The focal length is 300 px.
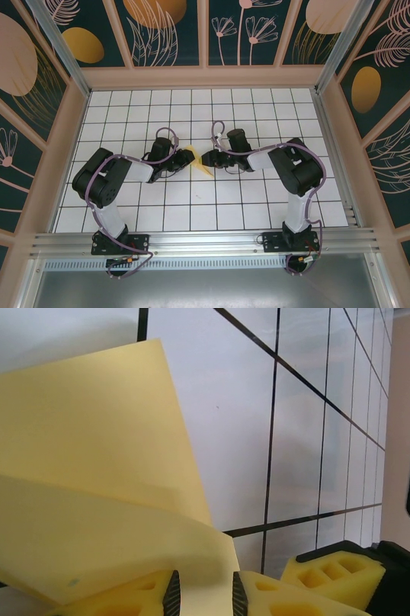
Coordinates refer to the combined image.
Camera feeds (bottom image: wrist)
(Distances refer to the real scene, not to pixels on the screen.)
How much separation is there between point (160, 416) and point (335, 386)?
0.231m

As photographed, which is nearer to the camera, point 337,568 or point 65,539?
point 65,539

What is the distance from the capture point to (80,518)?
77 mm

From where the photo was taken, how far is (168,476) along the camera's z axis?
0.349 feet

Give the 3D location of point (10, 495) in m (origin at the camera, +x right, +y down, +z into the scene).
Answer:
(-0.043, 0.008, 0.066)

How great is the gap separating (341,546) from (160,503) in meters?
0.104

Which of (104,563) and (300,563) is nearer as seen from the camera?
(104,563)

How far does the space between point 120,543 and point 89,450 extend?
2.8cm

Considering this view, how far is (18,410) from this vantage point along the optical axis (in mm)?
68

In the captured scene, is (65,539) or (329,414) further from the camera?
(329,414)

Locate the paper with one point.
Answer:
(90,496)

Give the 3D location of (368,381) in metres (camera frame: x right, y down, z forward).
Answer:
(0.221, -0.108, 0.411)

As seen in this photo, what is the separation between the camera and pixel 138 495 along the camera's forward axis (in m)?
0.095

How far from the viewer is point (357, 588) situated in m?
0.130

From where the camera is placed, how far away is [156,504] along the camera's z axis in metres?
0.101

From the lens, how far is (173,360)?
11.1 centimetres

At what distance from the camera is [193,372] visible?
0.120 m

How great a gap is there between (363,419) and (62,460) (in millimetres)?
401
